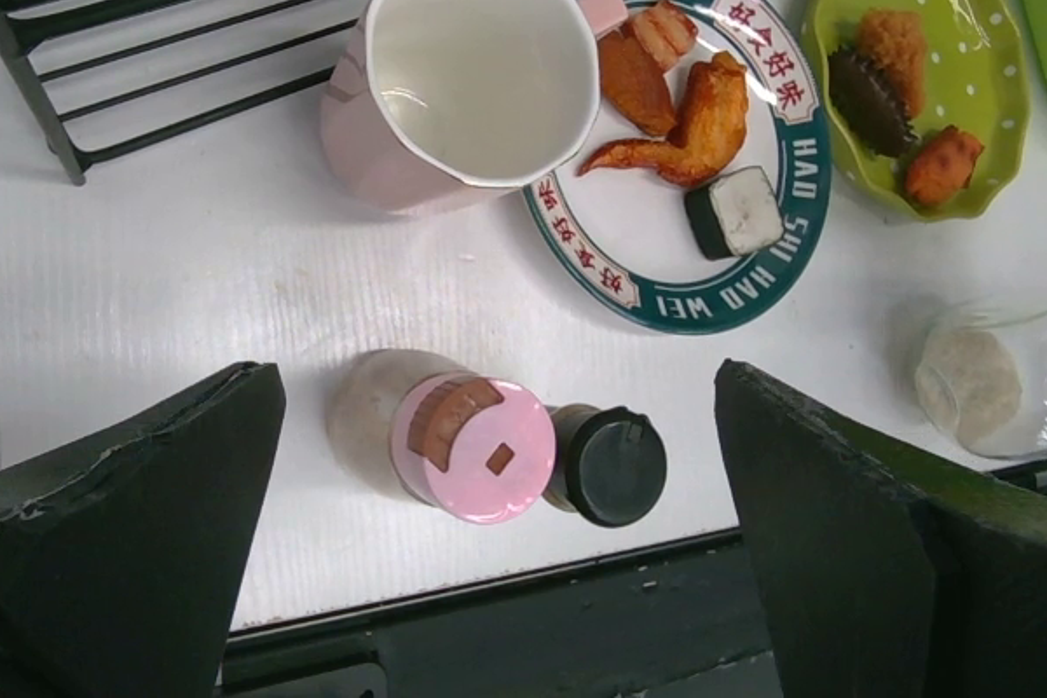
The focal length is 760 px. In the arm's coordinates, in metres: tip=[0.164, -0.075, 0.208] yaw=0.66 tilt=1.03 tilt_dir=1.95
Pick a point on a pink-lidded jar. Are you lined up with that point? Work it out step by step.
Pink-lidded jar: pixel (438, 428)
Spot straight below the gripper: (309, 365)
Offset right in the picture: about 0.022 m
Offset up in the picture: about -0.018 m
Picture right, in the arm's axes = (cos(yaw), sin(yaw)) = (cos(0.66), sin(0.66)) = (0.790, 0.613)
Picture up, in the arm's axes = (-sin(yaw), cos(yaw)) = (-0.613, 0.790)
Move = offset right * picture right + offset up * picture up = 0.022 * (0.790, 0.613) + (-0.018) * (-0.613, 0.790) = (0.028, -0.001) m
Goal = tip + move = (0.164, -0.075) + (0.028, -0.001) = (0.192, -0.076) m
Length of the move = sqrt(0.028^2 + (-0.001)^2) = 0.028 m
Lined up (within 0.02 m)? 0.028 >= 0.02, so no
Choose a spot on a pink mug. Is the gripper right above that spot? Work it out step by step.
Pink mug: pixel (463, 88)
Spot straight below the gripper: (309, 365)
Offset right in the picture: about 0.051 m
Offset up in the picture: about 0.115 m
Picture right, in the arm's axes = (cos(yaw), sin(yaw)) = (cos(0.66), sin(0.66)) = (0.790, 0.613)
Picture up, in the arm's axes = (-sin(yaw), cos(yaw)) = (-0.613, 0.790)
Move = offset right * picture right + offset up * picture up = 0.051 * (0.790, 0.613) + 0.115 * (-0.613, 0.790) = (-0.030, 0.122) m
Goal = tip + move = (0.164, -0.075) + (-0.030, 0.122) = (0.134, 0.047) m
Length of the move = sqrt((-0.030)^2 + 0.122^2) = 0.126 m
Lined up (within 0.02 m)? 0.126 >= 0.02, so no
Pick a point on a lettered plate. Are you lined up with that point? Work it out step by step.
Lettered plate: pixel (608, 213)
Spot straight below the gripper: (309, 365)
Offset right in the picture: about 0.144 m
Offset up in the picture: about 0.077 m
Picture right, in the arm's axes = (cos(yaw), sin(yaw)) = (cos(0.66), sin(0.66)) = (0.790, 0.613)
Picture up, in the arm's axes = (-sin(yaw), cos(yaw)) = (-0.613, 0.790)
Move = offset right * picture right + offset up * picture up = 0.144 * (0.790, 0.613) + 0.077 * (-0.613, 0.790) = (0.067, 0.149) m
Goal = tip + move = (0.164, -0.075) + (0.067, 0.149) = (0.231, 0.074) m
Length of the move = sqrt(0.067^2 + 0.149^2) = 0.163 m
Lined up (within 0.02 m)? 0.163 >= 0.02, so no
